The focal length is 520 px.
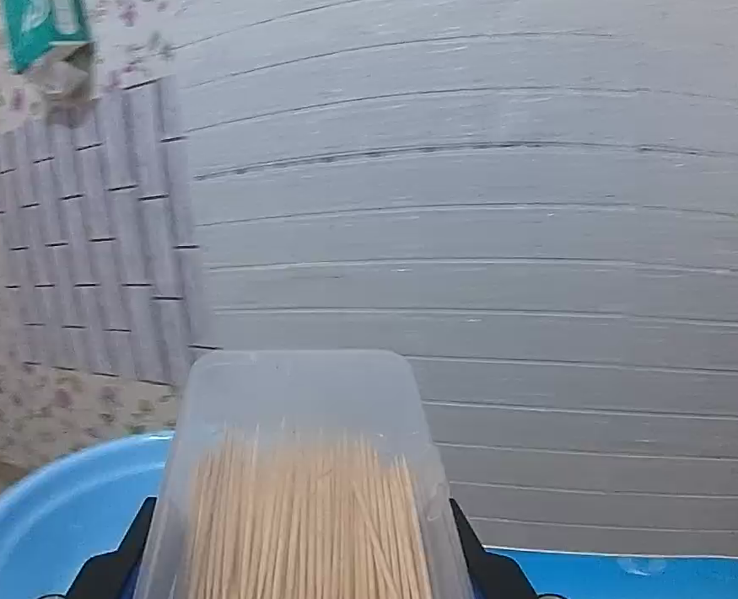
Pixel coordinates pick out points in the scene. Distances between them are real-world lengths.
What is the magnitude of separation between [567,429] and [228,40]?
0.809 metres

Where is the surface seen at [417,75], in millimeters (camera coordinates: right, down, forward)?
(75, -315, 676)

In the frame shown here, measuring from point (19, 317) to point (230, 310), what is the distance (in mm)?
657

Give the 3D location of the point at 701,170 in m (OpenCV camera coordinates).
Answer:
(0.461, -0.192, 0.592)

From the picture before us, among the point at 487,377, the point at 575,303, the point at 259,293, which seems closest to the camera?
the point at 575,303

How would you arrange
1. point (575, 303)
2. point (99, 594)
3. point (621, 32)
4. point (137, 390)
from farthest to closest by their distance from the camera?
point (137, 390)
point (575, 303)
point (621, 32)
point (99, 594)

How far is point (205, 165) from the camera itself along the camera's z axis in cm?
81.2

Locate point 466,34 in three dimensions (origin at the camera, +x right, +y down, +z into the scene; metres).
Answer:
(0.143, -0.367, 0.638)

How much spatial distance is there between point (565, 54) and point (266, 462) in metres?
0.688

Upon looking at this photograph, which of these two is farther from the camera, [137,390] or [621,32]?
[137,390]

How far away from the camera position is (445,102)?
0.677 metres

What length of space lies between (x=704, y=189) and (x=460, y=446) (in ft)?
1.843

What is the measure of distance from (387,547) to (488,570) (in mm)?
21

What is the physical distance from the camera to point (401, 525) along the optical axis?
9.7cm

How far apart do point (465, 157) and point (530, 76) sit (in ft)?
0.497

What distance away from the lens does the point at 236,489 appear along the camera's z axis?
0.331 ft

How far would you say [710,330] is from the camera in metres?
0.646

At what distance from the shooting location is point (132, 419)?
1052 mm

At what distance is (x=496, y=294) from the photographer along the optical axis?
738 mm

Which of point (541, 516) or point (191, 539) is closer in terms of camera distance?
point (191, 539)

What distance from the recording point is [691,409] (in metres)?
0.684

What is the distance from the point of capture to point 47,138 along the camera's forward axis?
89.0 cm

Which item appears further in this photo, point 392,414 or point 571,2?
point 571,2
